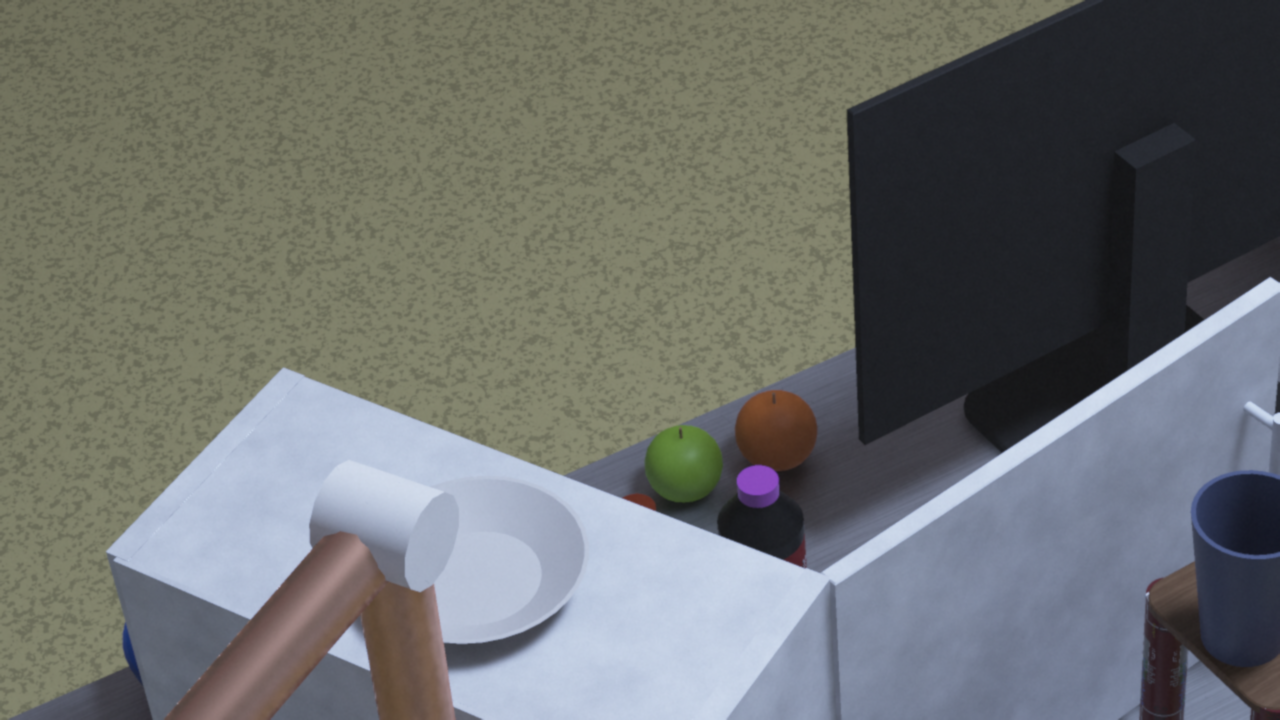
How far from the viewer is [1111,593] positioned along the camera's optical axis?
2.100 meters

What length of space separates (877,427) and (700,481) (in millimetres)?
167

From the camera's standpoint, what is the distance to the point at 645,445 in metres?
2.446

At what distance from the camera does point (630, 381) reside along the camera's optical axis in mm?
3875

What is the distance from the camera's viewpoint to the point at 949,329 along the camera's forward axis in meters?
2.248

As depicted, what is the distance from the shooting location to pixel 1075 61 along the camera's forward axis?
215.4cm

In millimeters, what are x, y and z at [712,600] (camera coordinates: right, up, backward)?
(44, -146, -1870)

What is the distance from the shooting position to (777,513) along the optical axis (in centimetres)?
222.1

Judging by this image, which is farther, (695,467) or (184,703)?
(695,467)

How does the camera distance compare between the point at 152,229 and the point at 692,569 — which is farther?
the point at 152,229

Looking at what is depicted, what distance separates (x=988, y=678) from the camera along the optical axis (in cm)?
205.1

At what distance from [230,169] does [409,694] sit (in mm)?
2675

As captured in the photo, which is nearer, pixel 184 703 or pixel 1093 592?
pixel 184 703

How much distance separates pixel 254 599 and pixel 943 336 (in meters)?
0.600

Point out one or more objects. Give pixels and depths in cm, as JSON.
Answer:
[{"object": "cup", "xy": [1238, 566], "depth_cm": 180.2}]

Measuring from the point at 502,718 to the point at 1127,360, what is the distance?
728 millimetres

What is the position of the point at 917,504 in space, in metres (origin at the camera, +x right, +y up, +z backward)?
(0.214, -0.112, -2.376)

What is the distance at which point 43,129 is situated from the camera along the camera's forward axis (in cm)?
434.8
